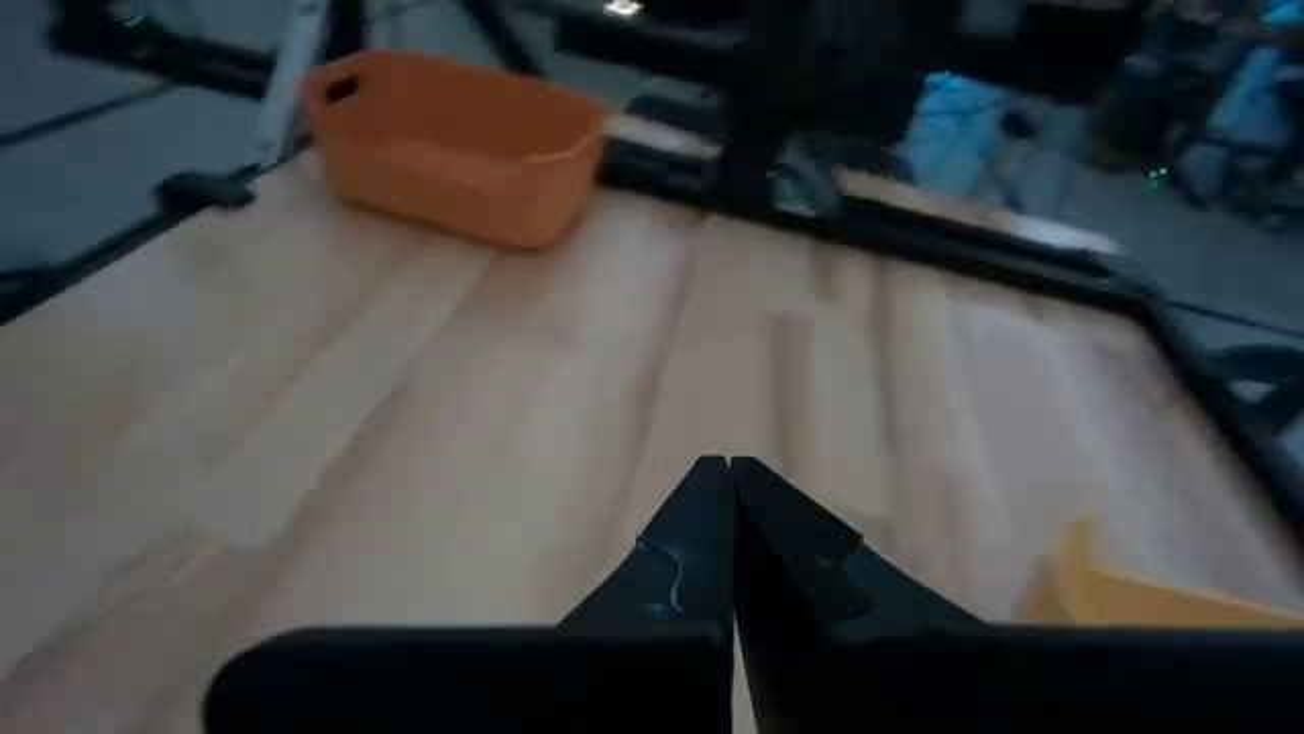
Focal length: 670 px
- For my lab report, what is the width of the orange bin near x=459, y=145?
- 202mm
- What depth would a depth sensor at the camera report for the orange bin near x=459, y=145?
- 561mm
- Estimate depth: the yellow bin near x=1152, y=608.
- 275mm
- Please give distance of the yellow bin near x=1152, y=608 from the orange bin near x=459, y=145.
- 553mm
